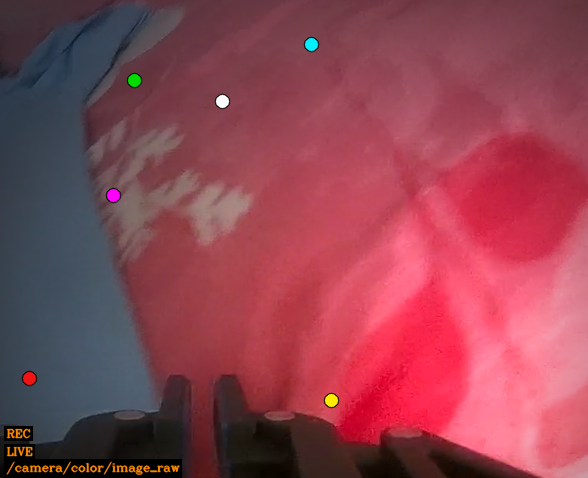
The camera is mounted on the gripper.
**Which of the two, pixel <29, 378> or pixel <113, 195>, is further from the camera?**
pixel <113, 195>

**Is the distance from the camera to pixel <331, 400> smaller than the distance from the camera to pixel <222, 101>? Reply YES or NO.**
YES

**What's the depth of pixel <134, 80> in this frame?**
40.6 centimeters

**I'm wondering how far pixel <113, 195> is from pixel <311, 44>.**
13.2 centimeters

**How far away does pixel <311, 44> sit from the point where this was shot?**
29.5 centimeters

